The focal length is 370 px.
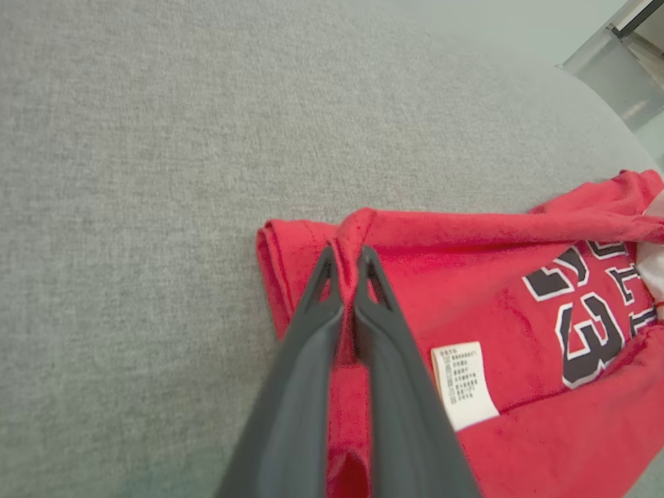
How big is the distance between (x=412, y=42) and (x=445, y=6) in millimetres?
575

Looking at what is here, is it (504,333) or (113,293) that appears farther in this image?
(504,333)

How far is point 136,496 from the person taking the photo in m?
0.097

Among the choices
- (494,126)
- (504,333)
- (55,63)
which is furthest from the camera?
(494,126)

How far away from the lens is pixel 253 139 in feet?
0.534

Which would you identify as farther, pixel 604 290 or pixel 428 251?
pixel 604 290

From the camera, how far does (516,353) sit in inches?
6.82

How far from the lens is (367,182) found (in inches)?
7.14

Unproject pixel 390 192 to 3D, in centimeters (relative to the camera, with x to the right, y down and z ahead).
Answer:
(3.0, -3.0, 18.6)

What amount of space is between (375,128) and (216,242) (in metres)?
0.119

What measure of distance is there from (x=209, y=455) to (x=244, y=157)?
11.2cm

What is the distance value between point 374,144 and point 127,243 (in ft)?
0.435

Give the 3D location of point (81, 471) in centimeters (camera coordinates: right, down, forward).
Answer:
(-6.5, 5.8, 9.4)

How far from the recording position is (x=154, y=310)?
11.6 centimetres

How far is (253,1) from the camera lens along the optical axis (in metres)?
0.216

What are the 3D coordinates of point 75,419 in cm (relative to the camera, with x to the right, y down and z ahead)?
(-6.9, 4.6, 9.7)

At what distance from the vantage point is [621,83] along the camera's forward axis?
2.671m

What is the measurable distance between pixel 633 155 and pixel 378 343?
0.507 m

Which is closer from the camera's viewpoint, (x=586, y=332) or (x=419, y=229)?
(x=419, y=229)

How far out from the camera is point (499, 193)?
9.13 inches

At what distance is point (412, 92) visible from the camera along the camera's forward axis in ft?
0.797

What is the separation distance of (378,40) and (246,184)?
186 millimetres

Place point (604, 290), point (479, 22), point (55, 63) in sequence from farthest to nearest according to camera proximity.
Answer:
1. point (479, 22)
2. point (604, 290)
3. point (55, 63)
